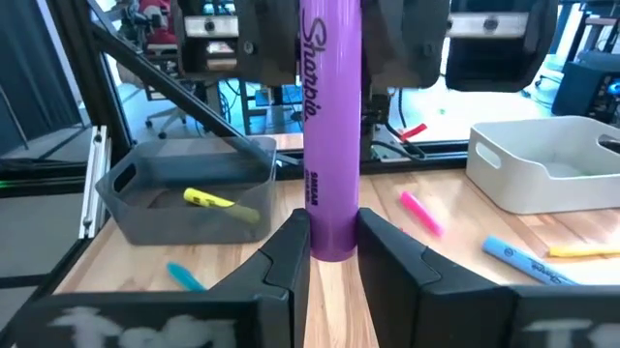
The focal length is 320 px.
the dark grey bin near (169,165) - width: 19.2 cm
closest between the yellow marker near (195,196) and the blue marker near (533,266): The blue marker
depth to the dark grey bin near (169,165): 46.5 cm
